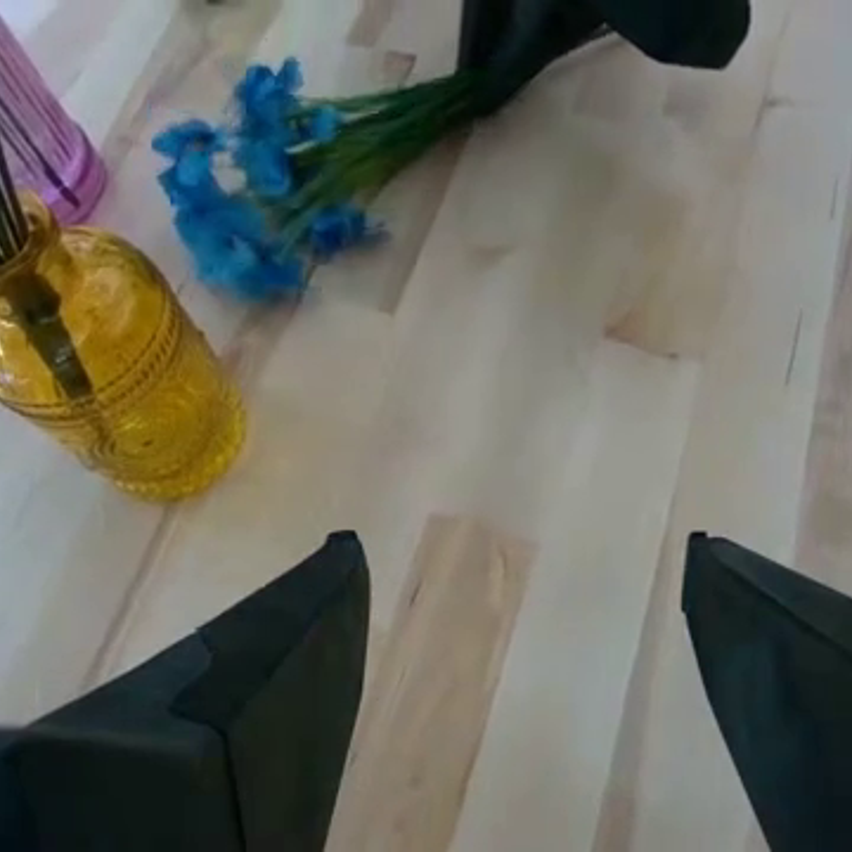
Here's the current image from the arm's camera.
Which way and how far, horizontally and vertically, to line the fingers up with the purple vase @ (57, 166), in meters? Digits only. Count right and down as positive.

[-0.198, -0.051]

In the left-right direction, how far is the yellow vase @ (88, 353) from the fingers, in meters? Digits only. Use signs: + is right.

-0.124

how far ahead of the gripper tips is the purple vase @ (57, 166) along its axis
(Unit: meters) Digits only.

0.277

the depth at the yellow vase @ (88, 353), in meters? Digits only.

0.232

